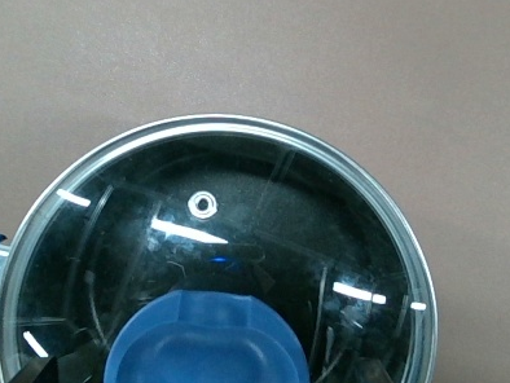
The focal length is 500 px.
1. How is the lid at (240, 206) positioned relative to the gripper's fingertips? Answer with x, y, z in mm, where the camera axes are x right, y down, z forward.
(11, -52, 24)
